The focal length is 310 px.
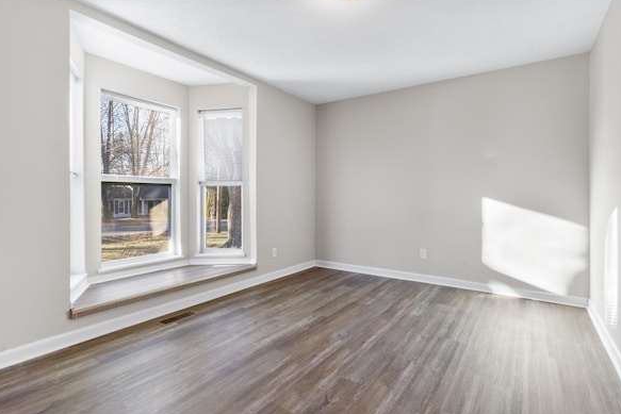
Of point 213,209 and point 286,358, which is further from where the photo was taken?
point 213,209

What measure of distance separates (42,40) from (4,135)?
0.72 metres

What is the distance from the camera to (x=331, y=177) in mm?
4850

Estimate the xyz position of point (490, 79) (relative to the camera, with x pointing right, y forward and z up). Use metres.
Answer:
(2.05, 3.62, 1.46)

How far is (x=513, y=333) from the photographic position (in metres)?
2.64

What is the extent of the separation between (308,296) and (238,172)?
181cm

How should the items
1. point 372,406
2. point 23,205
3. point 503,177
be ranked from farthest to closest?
point 503,177, point 23,205, point 372,406

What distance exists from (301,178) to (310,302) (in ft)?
6.59

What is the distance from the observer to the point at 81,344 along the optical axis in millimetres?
2306

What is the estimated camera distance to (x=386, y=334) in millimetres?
2577

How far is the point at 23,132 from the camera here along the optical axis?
2034 millimetres

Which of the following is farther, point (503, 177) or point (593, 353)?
point (503, 177)

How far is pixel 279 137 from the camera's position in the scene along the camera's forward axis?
425 centimetres

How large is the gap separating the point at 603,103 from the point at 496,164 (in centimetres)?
110

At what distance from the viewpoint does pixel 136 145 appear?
11.7 feet

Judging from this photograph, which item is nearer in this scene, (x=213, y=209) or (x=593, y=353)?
(x=593, y=353)

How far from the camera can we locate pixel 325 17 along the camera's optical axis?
2.49 m

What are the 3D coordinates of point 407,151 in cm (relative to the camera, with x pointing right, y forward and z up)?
(128, 419, 74)

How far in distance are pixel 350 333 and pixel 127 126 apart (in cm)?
324

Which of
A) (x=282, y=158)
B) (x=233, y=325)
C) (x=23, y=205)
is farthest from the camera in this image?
(x=282, y=158)

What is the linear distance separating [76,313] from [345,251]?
3.35 m

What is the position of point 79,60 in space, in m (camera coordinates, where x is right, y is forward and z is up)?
(-2.19, 2.87, 1.39)

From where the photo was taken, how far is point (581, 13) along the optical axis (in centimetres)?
246
